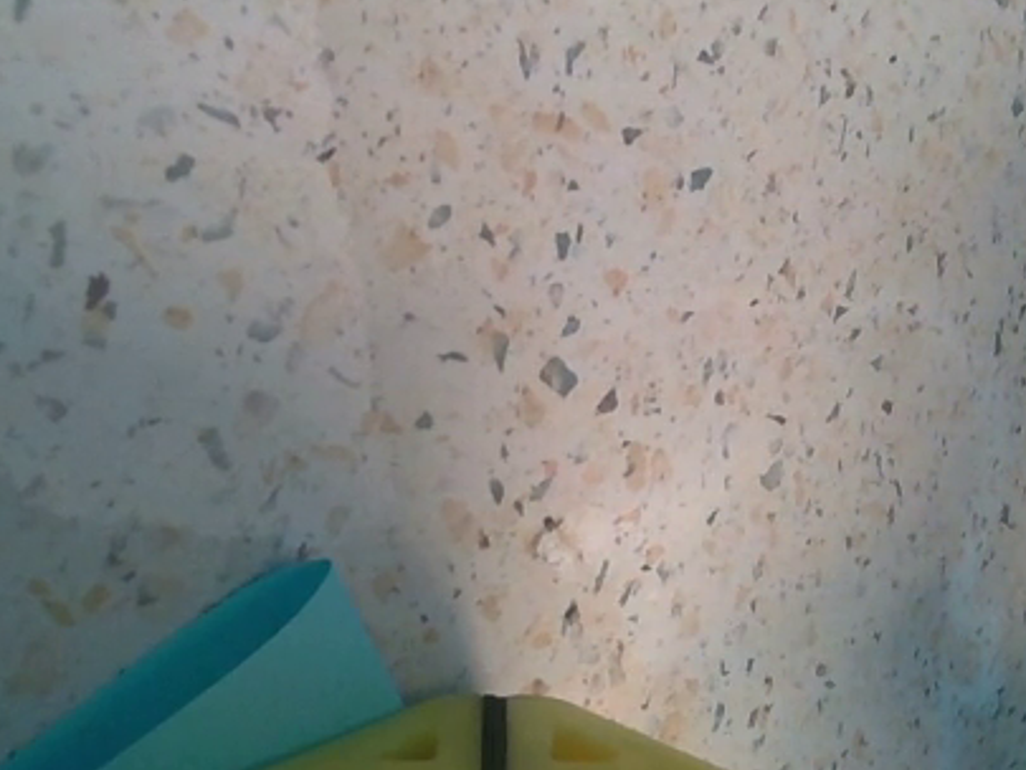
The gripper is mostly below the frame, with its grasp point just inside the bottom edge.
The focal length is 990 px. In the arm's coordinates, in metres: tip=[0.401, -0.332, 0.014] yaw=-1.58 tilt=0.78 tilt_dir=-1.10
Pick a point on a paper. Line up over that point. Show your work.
Paper: pixel (274, 675)
Going straight down, the gripper lands at: (473, 733)
Offset right in the image ≈ -0.023 m
Offset up in the image ≈ 0.015 m
Image right, in the arm's axes = (cos(yaw), sin(yaw)) = (cos(-1.58), sin(-1.58)) = (-0.009, -1.000)
Image up, in the arm's axes = (-sin(yaw), cos(yaw)) = (1.000, -0.009)
Move = offset right × image right + offset up × image up = -0.023 × (-0.009, -1.000) + 0.015 × (1.000, -0.009) = (0.015, 0.023) m
Goal = tip + move = (0.401, -0.332) + (0.015, 0.023) = (0.416, -0.309) m
Length of the move = √(0.015² + 0.023²) = 0.027 m
Lined up to begin with (within 0.02 m)? 0.027 ≥ 0.02, so no
